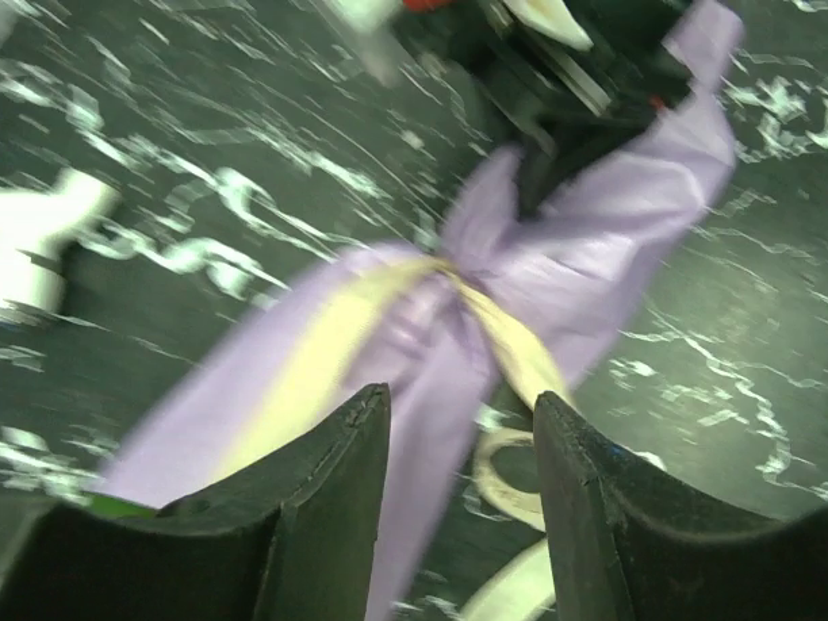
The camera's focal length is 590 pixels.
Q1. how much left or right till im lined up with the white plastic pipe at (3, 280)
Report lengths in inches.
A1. left: 9.0 in

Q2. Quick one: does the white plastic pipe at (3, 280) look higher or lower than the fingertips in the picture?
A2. higher

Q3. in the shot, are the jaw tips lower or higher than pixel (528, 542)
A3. higher

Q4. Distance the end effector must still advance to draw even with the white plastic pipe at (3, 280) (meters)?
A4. 0.119 m

